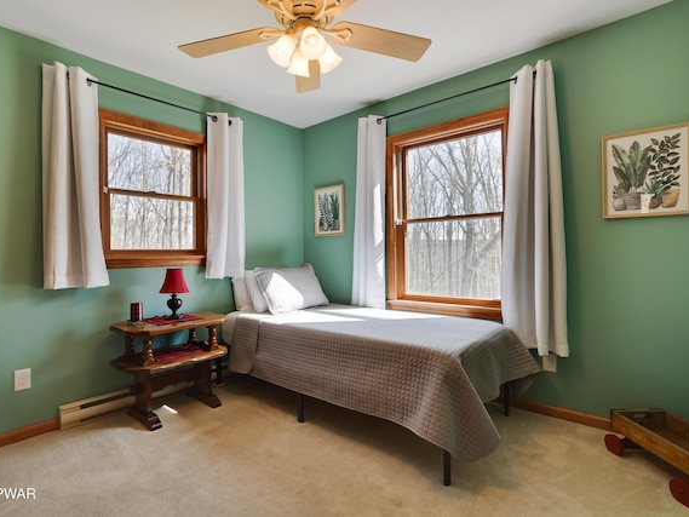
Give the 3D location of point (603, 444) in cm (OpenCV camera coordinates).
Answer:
(145, 105, 208)

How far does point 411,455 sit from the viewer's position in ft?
6.55

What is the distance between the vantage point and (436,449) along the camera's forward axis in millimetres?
2053

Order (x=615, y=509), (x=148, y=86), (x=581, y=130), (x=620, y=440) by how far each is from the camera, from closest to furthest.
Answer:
(x=615, y=509)
(x=620, y=440)
(x=581, y=130)
(x=148, y=86)

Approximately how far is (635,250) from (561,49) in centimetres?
135

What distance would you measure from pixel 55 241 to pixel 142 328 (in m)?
0.73

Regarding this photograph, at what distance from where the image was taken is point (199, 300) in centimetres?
303

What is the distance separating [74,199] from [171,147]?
3.02 ft

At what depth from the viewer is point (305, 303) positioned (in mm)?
3175

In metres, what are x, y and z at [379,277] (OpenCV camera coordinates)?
(0.30, 0.17, 3.16)

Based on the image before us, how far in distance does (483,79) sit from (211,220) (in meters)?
2.39

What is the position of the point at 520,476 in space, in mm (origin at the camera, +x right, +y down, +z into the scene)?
(856, 1066, 1797)

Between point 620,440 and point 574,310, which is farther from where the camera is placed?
point 574,310

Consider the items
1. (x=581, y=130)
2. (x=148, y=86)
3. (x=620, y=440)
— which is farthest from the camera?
(x=148, y=86)

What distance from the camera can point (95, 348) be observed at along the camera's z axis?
246 cm

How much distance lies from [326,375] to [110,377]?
1587mm

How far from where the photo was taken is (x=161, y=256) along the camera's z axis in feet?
9.31

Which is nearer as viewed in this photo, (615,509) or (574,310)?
(615,509)

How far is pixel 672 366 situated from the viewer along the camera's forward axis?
6.84ft

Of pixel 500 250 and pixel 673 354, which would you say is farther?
pixel 500 250

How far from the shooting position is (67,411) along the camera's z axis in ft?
7.45

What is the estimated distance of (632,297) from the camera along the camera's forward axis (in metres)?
2.19

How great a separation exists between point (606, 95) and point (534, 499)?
7.47 feet
